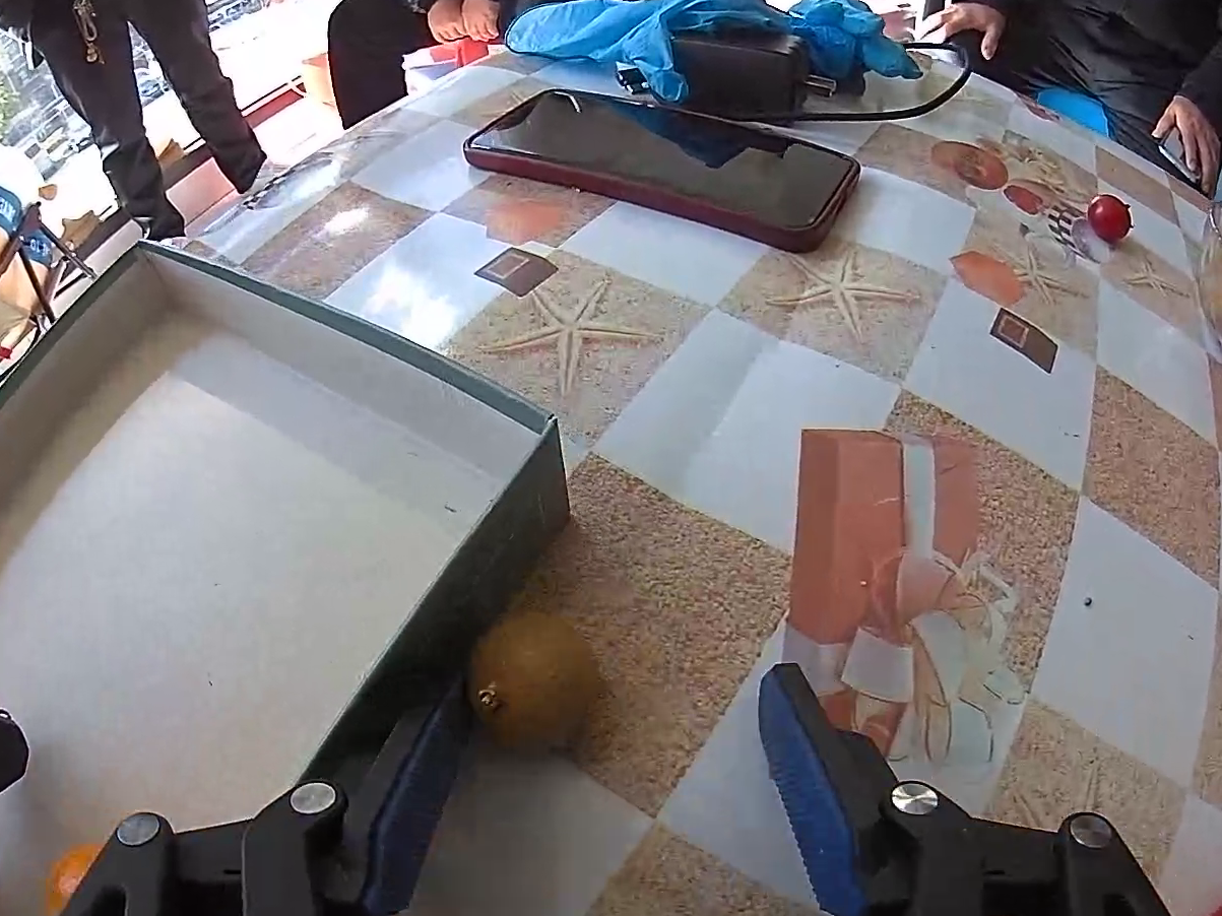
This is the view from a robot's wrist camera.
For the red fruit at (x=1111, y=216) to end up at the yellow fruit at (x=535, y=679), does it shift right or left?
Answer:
Left
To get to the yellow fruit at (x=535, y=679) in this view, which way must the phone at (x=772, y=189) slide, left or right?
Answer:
Left
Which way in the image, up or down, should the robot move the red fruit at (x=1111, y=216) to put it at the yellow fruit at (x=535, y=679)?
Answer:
Down
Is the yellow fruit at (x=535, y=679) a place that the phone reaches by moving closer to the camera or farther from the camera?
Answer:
Closer
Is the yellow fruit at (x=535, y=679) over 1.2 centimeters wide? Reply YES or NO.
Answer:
YES
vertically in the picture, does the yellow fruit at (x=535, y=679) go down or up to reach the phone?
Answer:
Up
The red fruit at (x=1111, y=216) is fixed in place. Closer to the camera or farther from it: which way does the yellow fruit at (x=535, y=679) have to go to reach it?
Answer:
Farther
